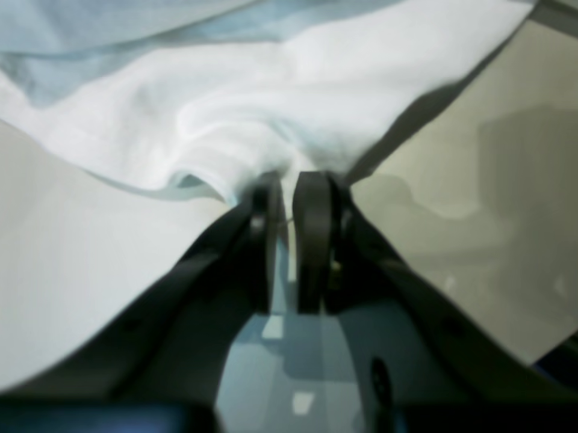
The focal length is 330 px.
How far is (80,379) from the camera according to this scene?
50 mm

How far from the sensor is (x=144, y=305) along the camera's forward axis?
0.066 metres

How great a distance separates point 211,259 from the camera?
0.264 ft

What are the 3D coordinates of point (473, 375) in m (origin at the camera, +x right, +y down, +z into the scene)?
(0.029, 0.025, 0.050)

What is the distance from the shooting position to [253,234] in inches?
3.61

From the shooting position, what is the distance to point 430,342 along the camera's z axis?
5.8 cm

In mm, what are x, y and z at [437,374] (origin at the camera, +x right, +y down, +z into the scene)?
(25, 27, 54)

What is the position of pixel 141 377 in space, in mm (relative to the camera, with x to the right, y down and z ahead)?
(-23, 26, 52)

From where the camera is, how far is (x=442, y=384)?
0.053 meters

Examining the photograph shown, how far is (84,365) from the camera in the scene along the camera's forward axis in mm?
53

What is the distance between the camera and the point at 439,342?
5.7 cm

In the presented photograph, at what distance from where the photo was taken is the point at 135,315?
6.4 centimetres
